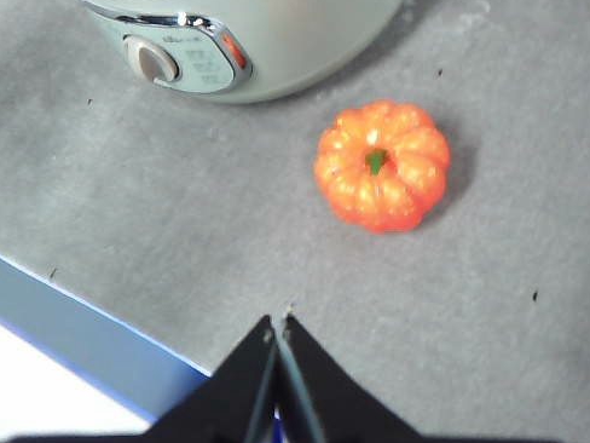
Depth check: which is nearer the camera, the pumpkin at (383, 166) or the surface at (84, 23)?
pumpkin at (383, 166)
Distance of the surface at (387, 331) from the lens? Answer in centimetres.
33.7
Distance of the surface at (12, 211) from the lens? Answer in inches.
18.3
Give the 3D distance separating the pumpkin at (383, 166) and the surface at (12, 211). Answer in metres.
0.330
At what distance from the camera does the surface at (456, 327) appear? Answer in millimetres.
326
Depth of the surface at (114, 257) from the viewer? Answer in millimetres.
418
